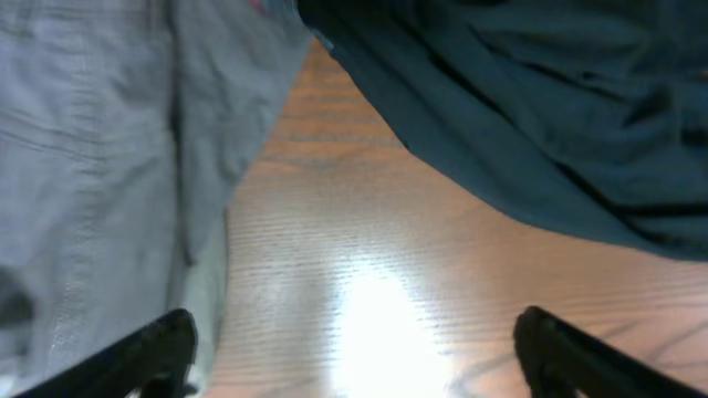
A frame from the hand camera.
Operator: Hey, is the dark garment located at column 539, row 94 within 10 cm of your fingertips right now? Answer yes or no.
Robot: no
